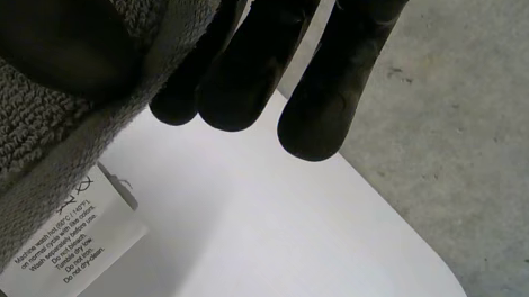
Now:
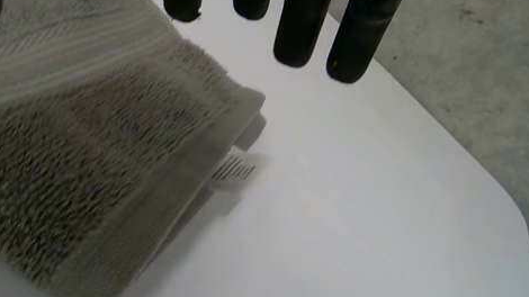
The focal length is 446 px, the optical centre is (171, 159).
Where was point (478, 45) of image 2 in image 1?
[409, 105]
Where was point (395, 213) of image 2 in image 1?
out of view
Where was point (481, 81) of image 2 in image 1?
[414, 144]
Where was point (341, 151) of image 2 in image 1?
[252, 235]
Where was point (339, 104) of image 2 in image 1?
[255, 170]
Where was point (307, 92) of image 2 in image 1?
[214, 157]
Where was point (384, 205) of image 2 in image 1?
out of view
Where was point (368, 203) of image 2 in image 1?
out of view
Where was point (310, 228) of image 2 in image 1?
out of view
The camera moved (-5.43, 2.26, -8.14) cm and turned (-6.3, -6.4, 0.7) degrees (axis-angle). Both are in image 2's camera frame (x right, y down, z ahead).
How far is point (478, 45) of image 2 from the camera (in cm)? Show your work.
Match in image 1: (409, 105)
Lens distortion: small
With the camera's turn undone = (409, 105) rotated by (6.3, 6.4, -0.7) degrees = (482, 45)
Shift in x = 482 - 478 = 4 px, too small to triangulate
Depth ≈ 52.6 cm
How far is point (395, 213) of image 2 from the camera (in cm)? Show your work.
Match in image 1: out of view, so can't triangulate
Depth ≈ 33.8 cm
